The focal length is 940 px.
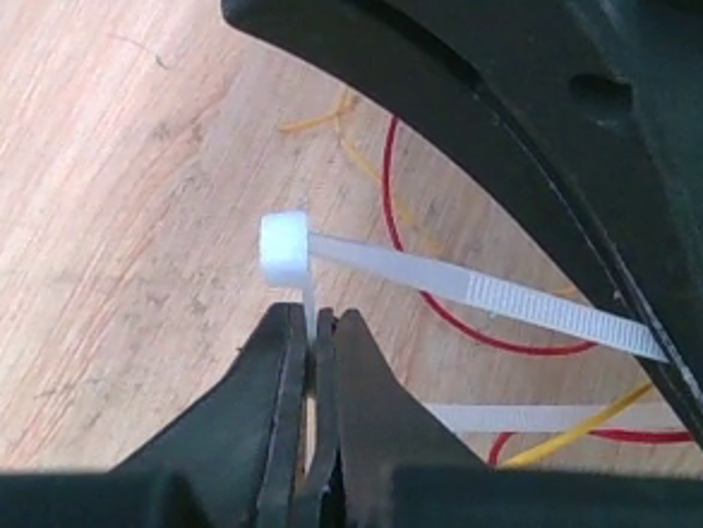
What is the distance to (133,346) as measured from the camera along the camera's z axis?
0.33 meters

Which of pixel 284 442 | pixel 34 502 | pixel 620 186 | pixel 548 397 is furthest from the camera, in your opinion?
pixel 548 397

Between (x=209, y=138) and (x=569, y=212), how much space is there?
0.25 m

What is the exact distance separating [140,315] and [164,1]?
174 mm

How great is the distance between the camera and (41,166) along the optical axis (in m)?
0.41

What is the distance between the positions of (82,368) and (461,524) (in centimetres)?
32.1

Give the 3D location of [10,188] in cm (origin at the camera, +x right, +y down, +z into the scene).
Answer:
(-15.5, -3.4, 41.9)

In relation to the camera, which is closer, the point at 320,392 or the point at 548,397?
the point at 320,392

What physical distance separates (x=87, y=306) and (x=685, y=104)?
0.27 metres

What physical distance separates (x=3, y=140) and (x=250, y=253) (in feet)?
0.60

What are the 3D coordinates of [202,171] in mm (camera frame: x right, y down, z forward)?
(-58, -36, 360)

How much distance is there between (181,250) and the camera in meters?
0.34

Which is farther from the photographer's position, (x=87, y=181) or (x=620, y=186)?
(x=87, y=181)

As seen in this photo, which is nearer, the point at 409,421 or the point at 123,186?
the point at 409,421

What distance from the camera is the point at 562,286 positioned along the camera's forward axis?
263mm

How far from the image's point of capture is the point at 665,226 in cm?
13.1

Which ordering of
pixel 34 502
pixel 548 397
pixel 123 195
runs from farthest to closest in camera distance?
pixel 123 195 → pixel 548 397 → pixel 34 502

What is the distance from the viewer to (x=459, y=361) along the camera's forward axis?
266mm

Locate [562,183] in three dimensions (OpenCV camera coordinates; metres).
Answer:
(0.030, -0.012, 0.137)

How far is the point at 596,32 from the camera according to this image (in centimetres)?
11.4

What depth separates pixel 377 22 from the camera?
126 millimetres

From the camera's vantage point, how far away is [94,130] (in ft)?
1.34
